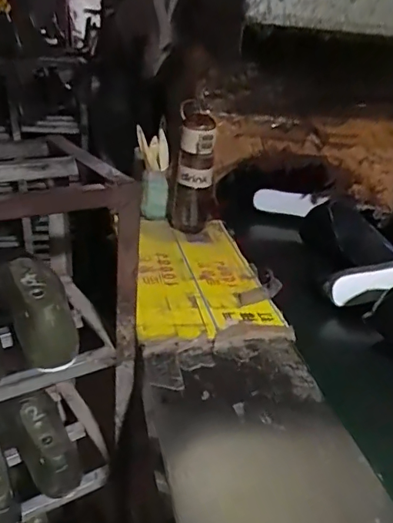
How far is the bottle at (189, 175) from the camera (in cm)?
96.9
